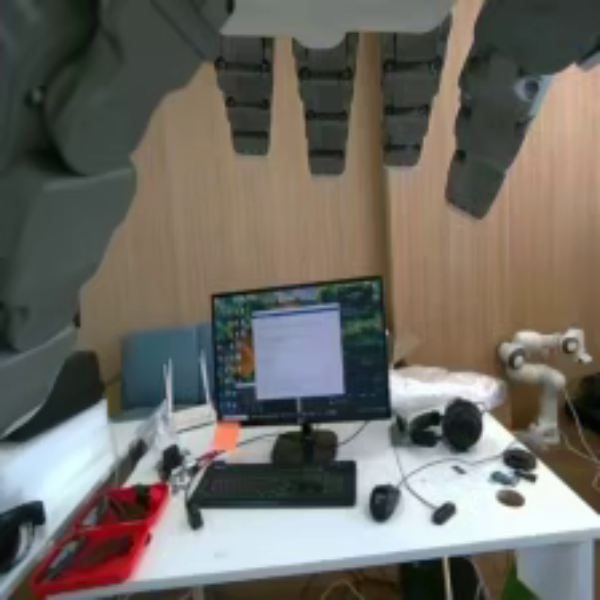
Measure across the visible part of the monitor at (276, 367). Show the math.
True size ~ 53.6 cm
Endpoints: (216, 372), (387, 360)
Size in pixels = sqrt((387 - 216)**2 + (372 - 360)**2) = 171 px
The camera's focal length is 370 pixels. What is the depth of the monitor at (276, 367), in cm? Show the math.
Distance from the camera = focal length * true size / size in pixels = 370 * 53.6 / 171 = 116.0 cm
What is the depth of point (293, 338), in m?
1.140
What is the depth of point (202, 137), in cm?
282.1
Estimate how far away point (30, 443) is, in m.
1.048
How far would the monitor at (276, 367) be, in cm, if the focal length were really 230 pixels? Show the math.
Distance from the camera = focal length * true size / size in pixels = 230 * 53.6 / 171 = 72.1 cm
